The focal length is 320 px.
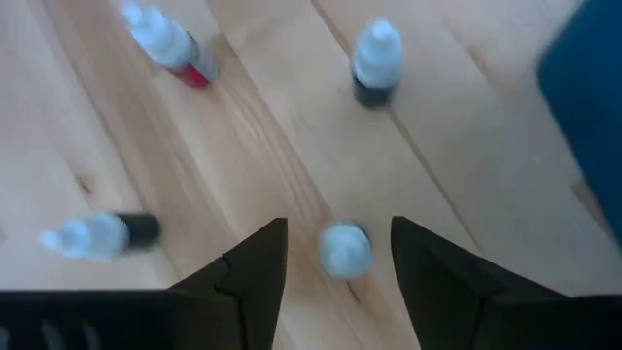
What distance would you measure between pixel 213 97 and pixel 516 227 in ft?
0.488

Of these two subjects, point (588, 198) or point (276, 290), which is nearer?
point (276, 290)

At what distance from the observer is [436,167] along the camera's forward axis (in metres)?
0.136

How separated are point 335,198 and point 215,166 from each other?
6.0cm

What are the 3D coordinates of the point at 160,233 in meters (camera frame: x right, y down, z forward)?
(-0.074, 0.027, 0.151)

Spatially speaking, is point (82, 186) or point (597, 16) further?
point (82, 186)

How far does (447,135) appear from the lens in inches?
5.41

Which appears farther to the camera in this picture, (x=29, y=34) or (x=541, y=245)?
(x=29, y=34)

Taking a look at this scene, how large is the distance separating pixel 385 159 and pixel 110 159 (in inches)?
5.39

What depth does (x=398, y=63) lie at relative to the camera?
0.111 metres

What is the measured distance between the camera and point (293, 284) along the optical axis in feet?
0.458

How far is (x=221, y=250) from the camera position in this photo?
14.6cm

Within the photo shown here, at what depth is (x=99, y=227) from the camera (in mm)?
117

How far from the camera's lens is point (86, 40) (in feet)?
0.554

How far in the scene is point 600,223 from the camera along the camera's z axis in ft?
0.411

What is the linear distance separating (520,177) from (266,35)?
0.132m

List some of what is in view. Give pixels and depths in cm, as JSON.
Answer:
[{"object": "tiny white-capped bottle", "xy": [342, 249], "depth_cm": 9.4}]

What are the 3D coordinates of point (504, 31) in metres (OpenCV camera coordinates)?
(0.085, -0.065, 0.138)
